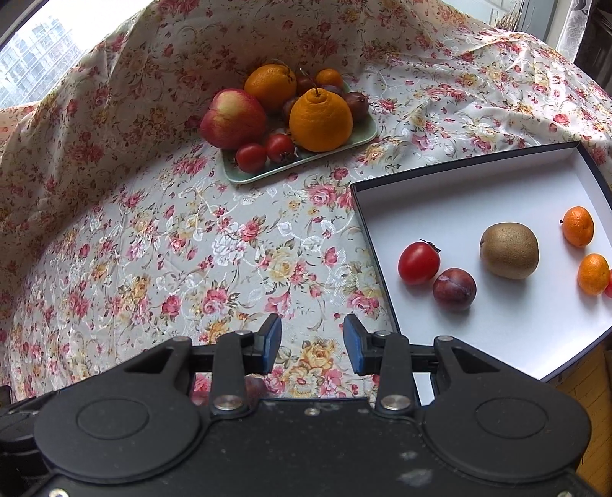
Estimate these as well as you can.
width across the tomato at (419,263):
3.3 cm
distance from camera to the green tray at (245,177):
30.7 cm
the tomato at (419,263) distance from the plum at (454,289):
3.5 cm
farther object (the plum at (454,289) | the apple at (233,119)):
the apple
